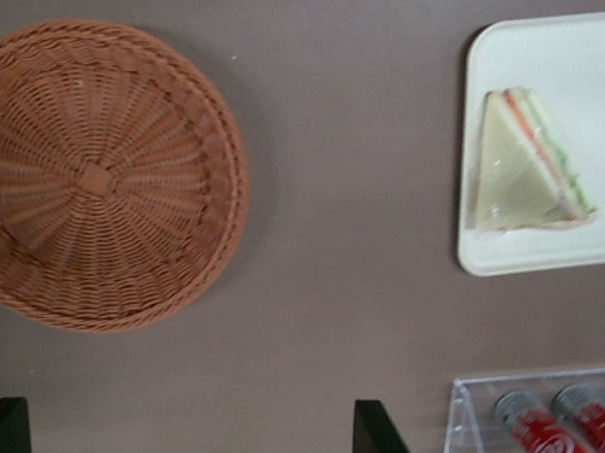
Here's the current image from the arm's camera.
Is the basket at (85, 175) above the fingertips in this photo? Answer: yes
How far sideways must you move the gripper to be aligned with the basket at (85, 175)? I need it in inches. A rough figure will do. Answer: 5 inches left
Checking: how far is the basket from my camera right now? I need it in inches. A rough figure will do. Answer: 21 inches
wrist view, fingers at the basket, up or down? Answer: up
